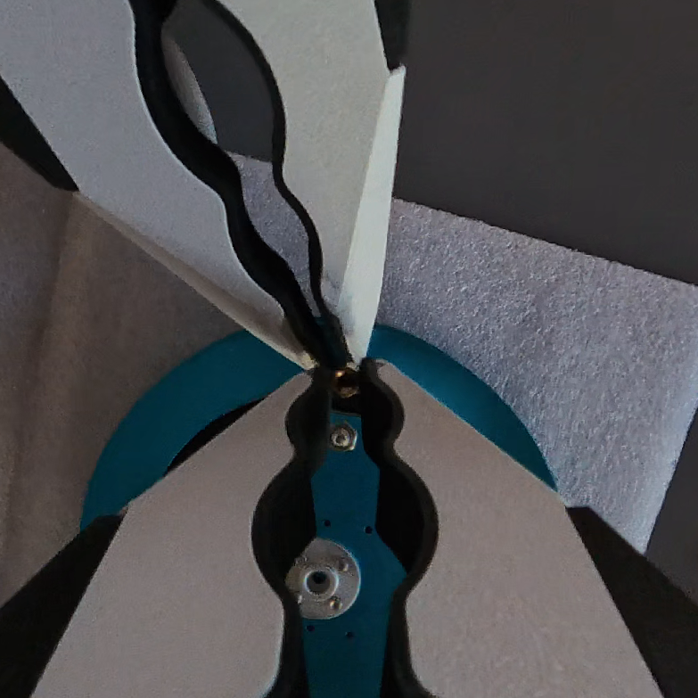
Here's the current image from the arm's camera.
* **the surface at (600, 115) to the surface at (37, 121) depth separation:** 7 cm
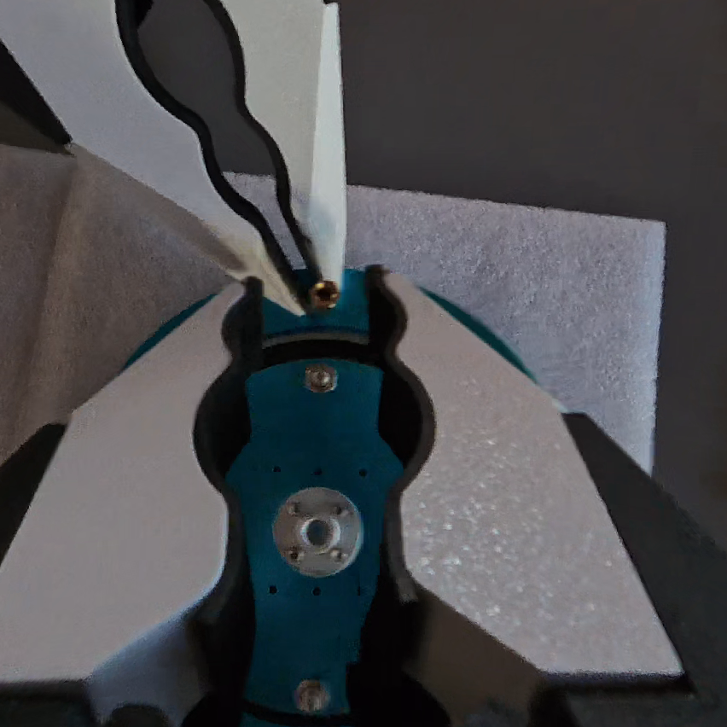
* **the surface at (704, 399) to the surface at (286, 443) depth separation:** 3 cm
